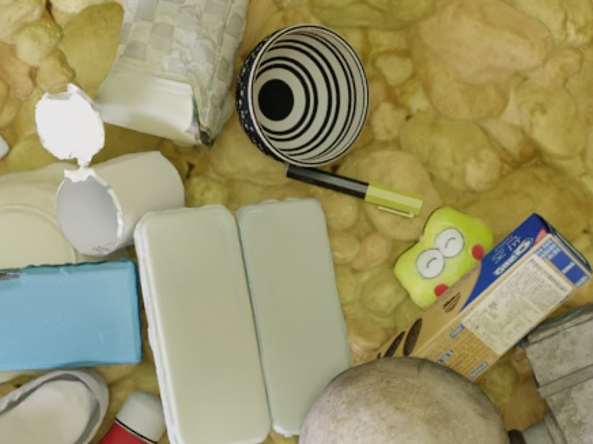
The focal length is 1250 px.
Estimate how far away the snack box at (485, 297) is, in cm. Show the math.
Edges: (379, 358), (539, 216)
Actual span ≈ 17.9 cm
Span in pixels = √((539 - 379)² + (358 - 216)²) = 214 px
Depth = focal length · actual span / span in pixels = 1250 · 17.9 / 214 = 104.6 cm
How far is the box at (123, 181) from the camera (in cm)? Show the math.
Edges: (36, 104), (132, 238)
Actual span ≈ 14.2 cm
Span in pixels = √((132 - 36)² + (238 - 104)²) = 165 px
Depth = focal length · actual span / span in pixels = 1250 · 14.2 / 165 = 107.6 cm
